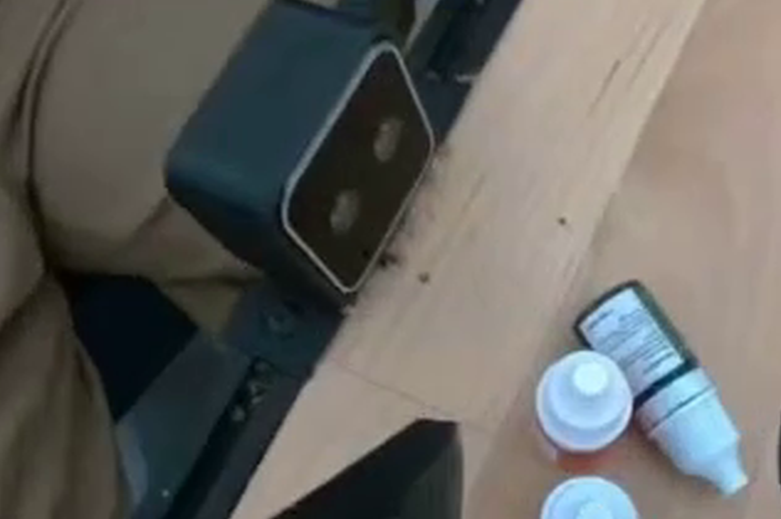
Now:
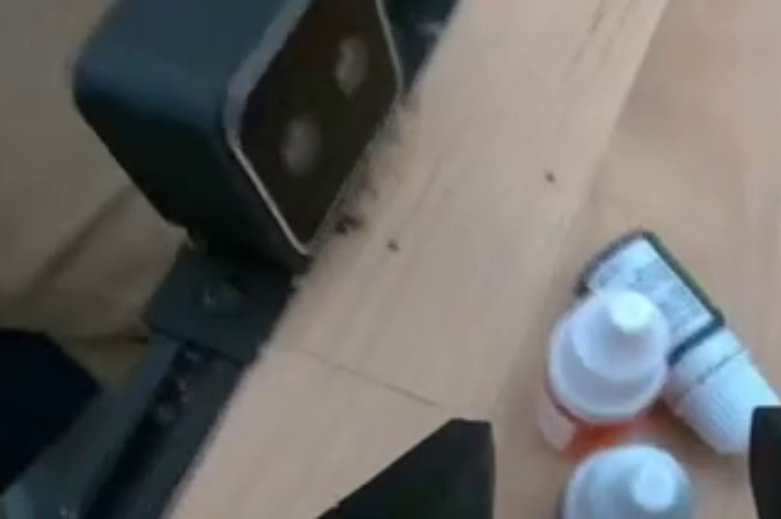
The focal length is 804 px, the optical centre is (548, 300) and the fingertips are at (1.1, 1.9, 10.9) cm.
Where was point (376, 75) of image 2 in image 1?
[411, 140]
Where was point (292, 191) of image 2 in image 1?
[337, 250]
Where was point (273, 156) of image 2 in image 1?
[323, 224]
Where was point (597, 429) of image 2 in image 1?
[573, 456]
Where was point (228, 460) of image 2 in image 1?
[288, 453]
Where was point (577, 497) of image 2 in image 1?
[547, 513]
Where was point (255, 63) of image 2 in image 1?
[305, 158]
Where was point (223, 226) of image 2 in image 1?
[283, 274]
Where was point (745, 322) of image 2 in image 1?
[723, 355]
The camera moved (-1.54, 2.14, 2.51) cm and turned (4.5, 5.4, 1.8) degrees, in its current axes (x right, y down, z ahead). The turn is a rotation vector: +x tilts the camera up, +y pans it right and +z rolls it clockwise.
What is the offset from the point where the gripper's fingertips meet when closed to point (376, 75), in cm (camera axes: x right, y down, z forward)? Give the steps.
Same point in image 1: (411, 140)
Lens distortion: small
Without the rotation = (411, 140) rotated by (-4.5, -5.4, -1.8) degrees = (330, 208)
Shift in y = 208 - 75 = 133 px
Pixels from centre = 208 - 300 = -92 px
Depth = (focal length * move down - pixels from centre * move ahead) / shift = (804 * 2.14 - (-92) * 2.51) / 133 = (1720.56 - (-230.92)) / 133 = 1951.48 / 133 = 14.7 cm
Right of the camera = (x - centre x) * depth / focal length = (376 - 548) * 14.7 / 804 = -3.1 cm
Down from the camera = (y - centre y) * depth / focal length = (75 - 300) * 14.7 / 804 = -4.1 cm
Offset = (right, down, depth) - fingertips = (-3.1, -4.1, 14.7) - (1.1, 1.9, 10.9) = (-4.2, -6.0, 3.8) cm
Between the fingers? no
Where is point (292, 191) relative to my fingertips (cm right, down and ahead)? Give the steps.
Same point in image 1: (337, 250)
Lens distortion: small
Without the rotation = (337, 250) rotated by (-4.5, -5.4, -1.8) degrees = (254, 321)
Shift in y = 321 - 191 = 130 px
Pixels from centre = 321 - 300 = 21 px
Depth = (focal length * move down - pixels from centre * move ahead) / shift = (804 * 2.14 - 21 * 2.51) / 130 = (1720.56 - 52.71) / 130 = 1667.85 / 130 = 12.8 cm
Right of the camera = (x - centre x) * depth / focal length = (292 - 548) * 12.8 / 804 = -4.1 cm
Down from the camera = (y - centre y) * depth / focal length = (191 - 300) * 12.8 / 804 = -1.7 cm
Offset = (right, down, depth) - fingertips = (-4.1, -1.7, 12.8) - (1.1, 1.9, 10.9) = (-5.2, -3.6, 1.9) cm
Between the fingers? no
